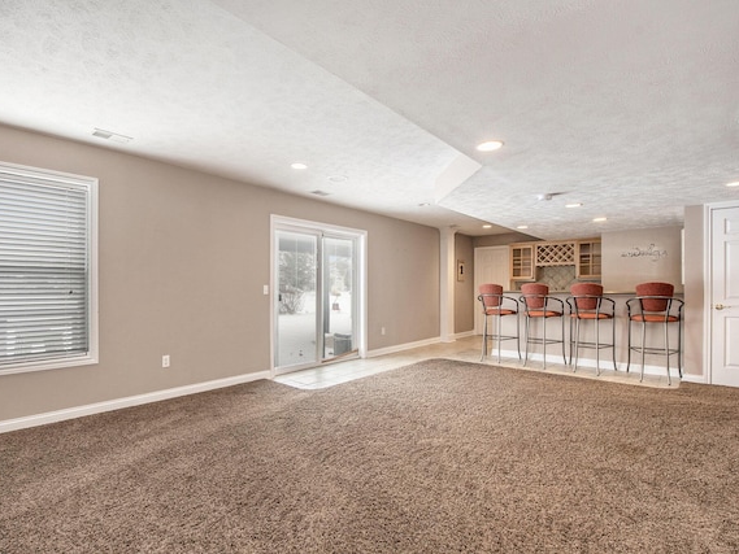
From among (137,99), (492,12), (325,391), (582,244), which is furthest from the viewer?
(582,244)

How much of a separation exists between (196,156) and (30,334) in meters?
2.13

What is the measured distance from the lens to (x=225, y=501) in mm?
2172

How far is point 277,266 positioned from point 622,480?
14.0 ft

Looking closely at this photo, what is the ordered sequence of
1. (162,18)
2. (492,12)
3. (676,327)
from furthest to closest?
(676,327) > (162,18) > (492,12)

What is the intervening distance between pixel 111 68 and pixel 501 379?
4.84 metres

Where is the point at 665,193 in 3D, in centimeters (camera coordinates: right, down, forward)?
(323, -91, 456)

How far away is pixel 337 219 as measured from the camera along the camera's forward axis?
6.22 metres

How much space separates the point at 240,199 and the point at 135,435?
282cm

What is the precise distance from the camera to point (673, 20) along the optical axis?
159 cm

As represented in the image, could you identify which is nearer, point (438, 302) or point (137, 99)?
point (137, 99)

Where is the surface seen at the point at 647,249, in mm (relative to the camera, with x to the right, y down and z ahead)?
(4815, -473, 7240)

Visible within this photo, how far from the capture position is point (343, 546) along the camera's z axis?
5.92 ft

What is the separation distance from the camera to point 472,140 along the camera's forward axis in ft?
9.67

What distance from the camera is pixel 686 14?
1556mm

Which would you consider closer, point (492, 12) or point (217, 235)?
point (492, 12)

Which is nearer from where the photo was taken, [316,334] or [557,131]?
[557,131]

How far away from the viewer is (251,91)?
2.66m

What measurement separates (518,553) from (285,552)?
1010mm

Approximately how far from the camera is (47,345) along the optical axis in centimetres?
345

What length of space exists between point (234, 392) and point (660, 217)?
6277 mm

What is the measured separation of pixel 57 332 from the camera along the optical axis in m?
3.51

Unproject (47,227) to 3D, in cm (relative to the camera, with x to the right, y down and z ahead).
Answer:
(-281, -43, 347)
